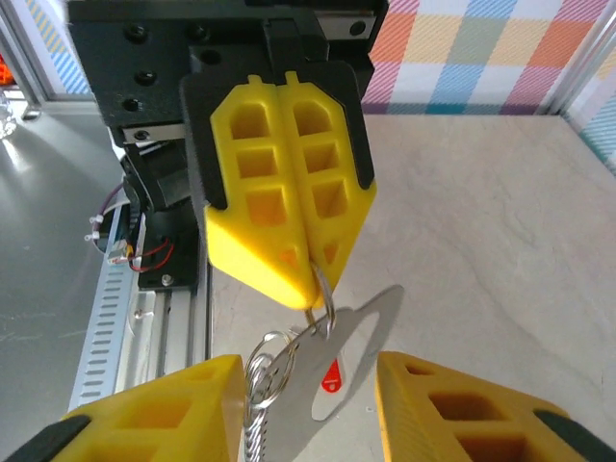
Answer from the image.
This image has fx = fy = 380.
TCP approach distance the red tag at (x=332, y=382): 22.5 cm.
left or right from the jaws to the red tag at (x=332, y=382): Right.
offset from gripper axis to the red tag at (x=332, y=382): Right: 2.9 cm, down: 25.2 cm.
